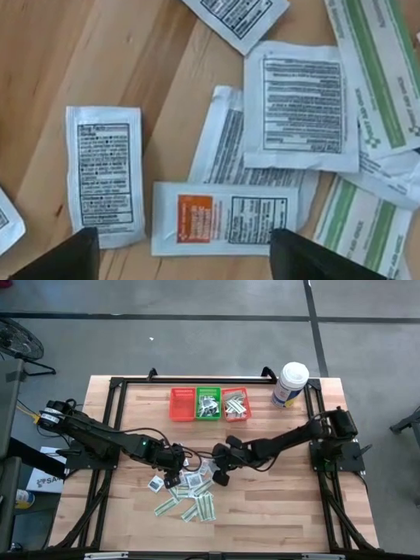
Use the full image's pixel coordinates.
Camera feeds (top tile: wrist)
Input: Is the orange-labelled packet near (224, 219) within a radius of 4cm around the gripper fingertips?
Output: no
